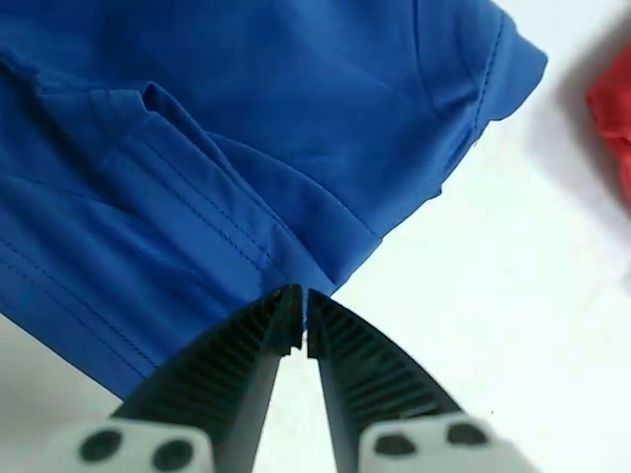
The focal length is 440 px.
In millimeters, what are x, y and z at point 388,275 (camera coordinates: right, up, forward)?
(26, -16, 188)

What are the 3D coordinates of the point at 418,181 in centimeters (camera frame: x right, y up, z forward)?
(3.5, 2.1, 17.2)

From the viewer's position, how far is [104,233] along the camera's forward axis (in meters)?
0.165

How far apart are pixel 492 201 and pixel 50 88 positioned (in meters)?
0.176

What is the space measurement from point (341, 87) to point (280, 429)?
14.4cm

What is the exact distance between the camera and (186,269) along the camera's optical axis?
0.552 ft

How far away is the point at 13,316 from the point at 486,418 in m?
0.200

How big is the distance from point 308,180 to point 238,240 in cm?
3.5

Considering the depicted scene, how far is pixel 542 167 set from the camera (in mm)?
189

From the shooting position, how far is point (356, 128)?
17.2 cm

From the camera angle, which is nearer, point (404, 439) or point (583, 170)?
point (404, 439)

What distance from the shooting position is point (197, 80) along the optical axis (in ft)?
0.542

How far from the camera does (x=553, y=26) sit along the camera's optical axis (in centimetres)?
18.2

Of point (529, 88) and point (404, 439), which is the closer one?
point (404, 439)

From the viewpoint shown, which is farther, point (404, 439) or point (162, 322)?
point (162, 322)

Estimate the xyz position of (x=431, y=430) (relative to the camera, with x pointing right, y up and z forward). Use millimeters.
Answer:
(18, -33, 76)

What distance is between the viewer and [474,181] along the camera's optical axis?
187 millimetres

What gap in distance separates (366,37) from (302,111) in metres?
0.036

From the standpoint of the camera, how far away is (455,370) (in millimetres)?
197

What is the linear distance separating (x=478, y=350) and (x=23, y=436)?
19.5 cm

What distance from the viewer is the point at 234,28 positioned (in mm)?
162
